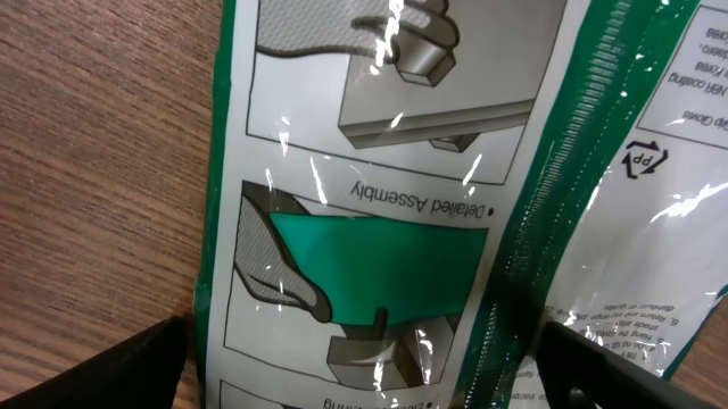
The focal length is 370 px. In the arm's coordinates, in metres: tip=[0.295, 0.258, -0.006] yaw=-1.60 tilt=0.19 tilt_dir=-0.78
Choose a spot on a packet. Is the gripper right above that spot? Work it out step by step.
Packet: at (453, 166)
Spot straight below the gripper: (359, 338)
Gap right in the picture ≈ 0.017 m
Gap up in the picture ≈ 0.047 m
Picture right, in the arm's axes = (cos(yaw), sin(yaw)) = (cos(-1.60), sin(-1.60)) = (-0.029, -1.000)
Picture up, in the arm's axes = (-sin(yaw), cos(yaw)) = (1.000, -0.029)
Move = gap right × picture right + gap up × picture up = 0.017 × (-0.029, -1.000) + 0.047 × (1.000, -0.029) = (0.047, -0.018) m
New position = tip + move = (0.295, 0.258) + (0.047, -0.018) = (0.342, 0.240) m
Length of the move = √(0.047² + (-0.018)²) = 0.050 m
Lined up (within 0.02 m)? 0.050 ≥ 0.02, so no
